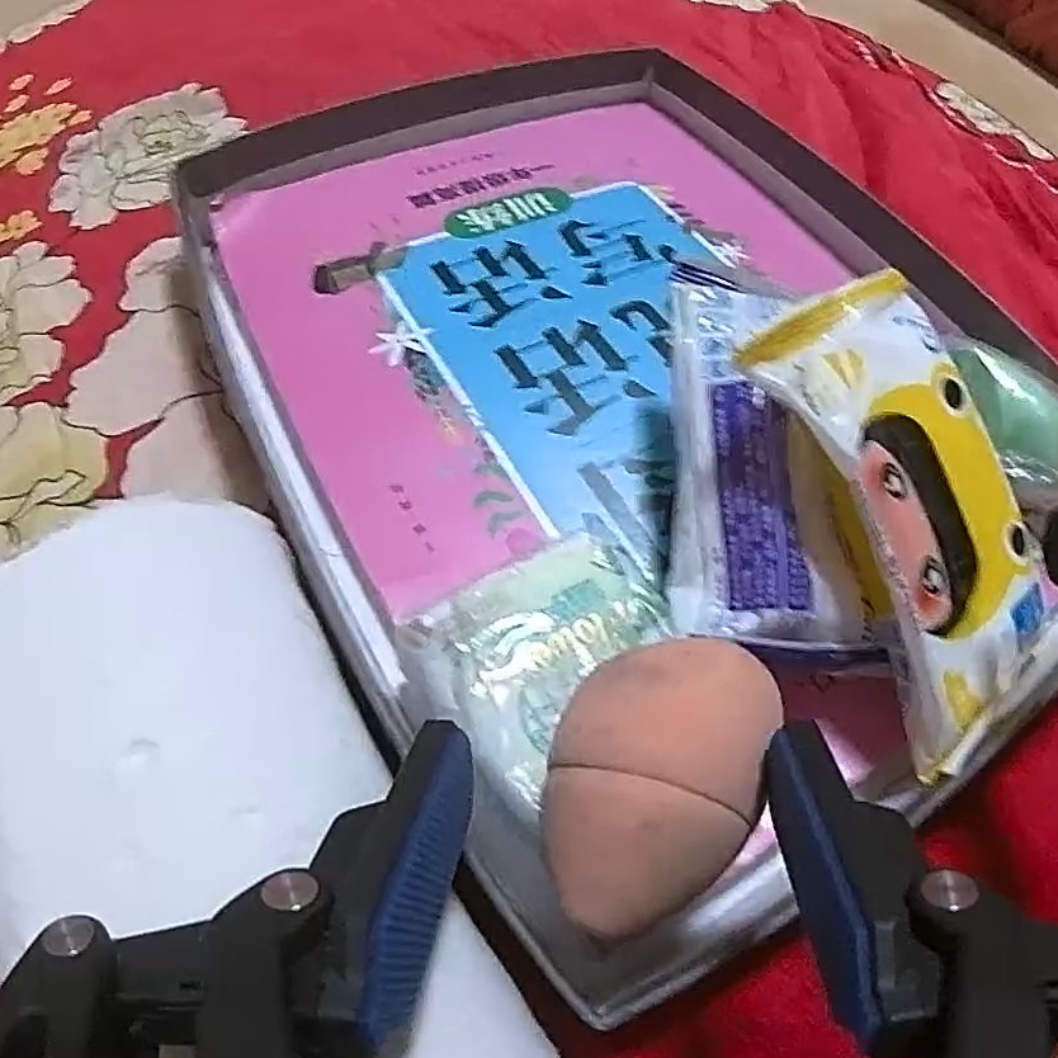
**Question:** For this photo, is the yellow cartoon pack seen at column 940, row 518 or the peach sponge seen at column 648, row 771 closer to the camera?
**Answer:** The peach sponge, I think.

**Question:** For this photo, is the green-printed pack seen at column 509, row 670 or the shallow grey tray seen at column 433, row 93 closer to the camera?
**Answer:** The green-printed pack, I think.

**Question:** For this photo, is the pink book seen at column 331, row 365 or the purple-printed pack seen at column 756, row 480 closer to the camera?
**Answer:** The purple-printed pack, I think.

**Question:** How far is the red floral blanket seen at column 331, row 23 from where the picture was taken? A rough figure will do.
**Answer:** Maybe 37 centimeters.

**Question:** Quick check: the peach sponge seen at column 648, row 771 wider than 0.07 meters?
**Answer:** No.

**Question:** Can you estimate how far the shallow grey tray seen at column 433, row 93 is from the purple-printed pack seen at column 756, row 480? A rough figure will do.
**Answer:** About 23 centimeters, straight-line.

